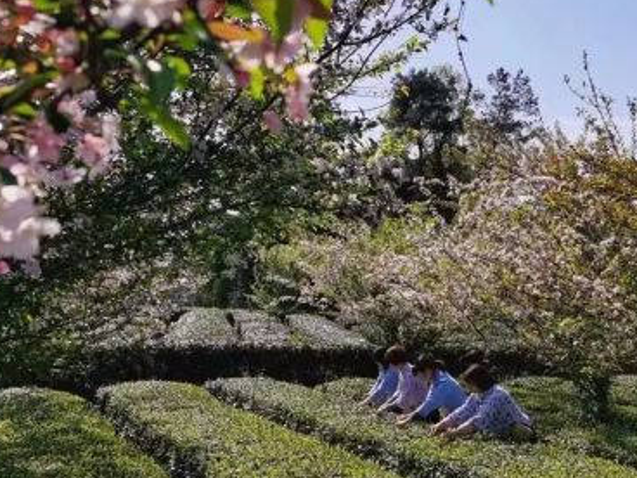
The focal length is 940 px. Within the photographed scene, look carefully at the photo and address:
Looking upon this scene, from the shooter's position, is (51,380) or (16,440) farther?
(51,380)

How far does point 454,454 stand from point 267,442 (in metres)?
1.76

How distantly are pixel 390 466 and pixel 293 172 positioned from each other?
4689 mm

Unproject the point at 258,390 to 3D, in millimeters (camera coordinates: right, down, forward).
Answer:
(-836, 2134, 13374)

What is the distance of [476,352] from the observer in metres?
17.4

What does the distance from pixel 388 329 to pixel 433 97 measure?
2849 cm

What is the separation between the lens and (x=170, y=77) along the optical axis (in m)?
1.27

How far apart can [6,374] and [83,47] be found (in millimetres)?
8171

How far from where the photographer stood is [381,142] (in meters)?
6.27

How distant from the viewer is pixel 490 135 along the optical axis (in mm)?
13451

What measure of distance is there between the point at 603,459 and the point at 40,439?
5.52 metres

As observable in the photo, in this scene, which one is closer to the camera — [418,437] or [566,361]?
[418,437]

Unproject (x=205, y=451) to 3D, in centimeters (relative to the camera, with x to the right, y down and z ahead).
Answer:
(-105, 197, 886)

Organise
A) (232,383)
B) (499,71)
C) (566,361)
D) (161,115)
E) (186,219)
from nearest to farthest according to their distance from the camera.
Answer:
1. (161,115)
2. (186,219)
3. (566,361)
4. (232,383)
5. (499,71)

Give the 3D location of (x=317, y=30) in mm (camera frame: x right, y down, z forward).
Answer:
(-1, -335, 1500)

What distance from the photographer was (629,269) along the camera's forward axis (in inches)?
341

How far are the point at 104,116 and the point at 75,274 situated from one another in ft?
13.3

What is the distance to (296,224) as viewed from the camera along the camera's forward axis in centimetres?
623

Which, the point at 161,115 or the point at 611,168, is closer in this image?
the point at 161,115

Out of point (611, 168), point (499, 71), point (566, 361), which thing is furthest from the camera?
point (499, 71)

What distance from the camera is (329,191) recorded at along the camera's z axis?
231 inches

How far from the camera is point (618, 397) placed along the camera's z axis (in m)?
13.6

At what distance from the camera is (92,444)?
30.6 ft
